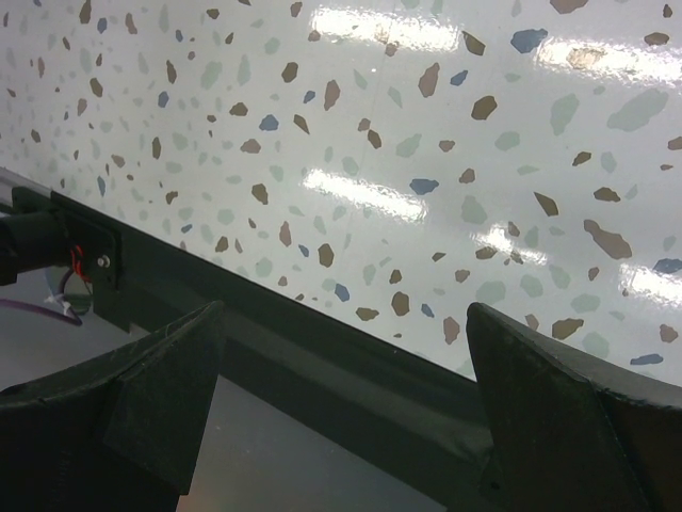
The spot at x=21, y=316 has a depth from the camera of 597 millimeters.
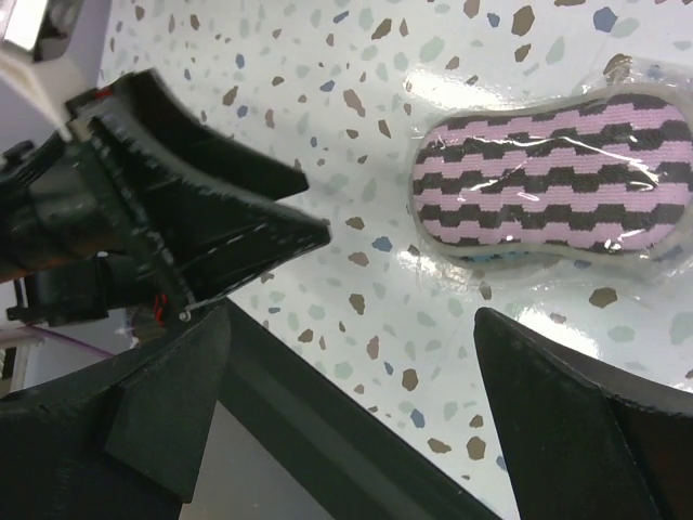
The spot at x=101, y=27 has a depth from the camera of 572 millimeters.
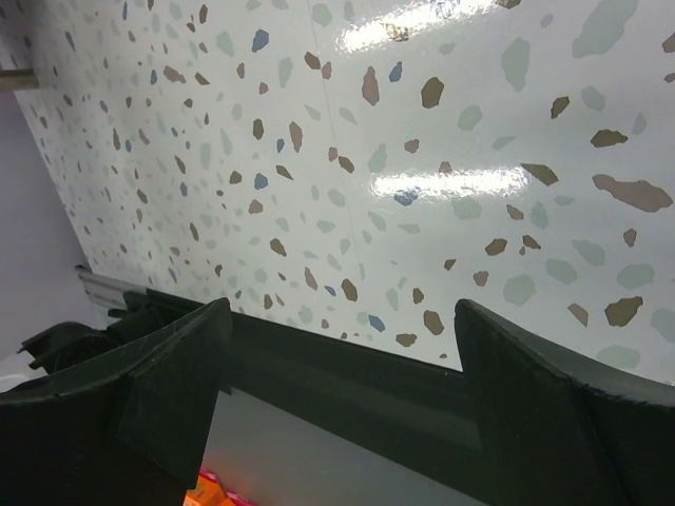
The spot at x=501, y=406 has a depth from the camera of 105 millimeters.
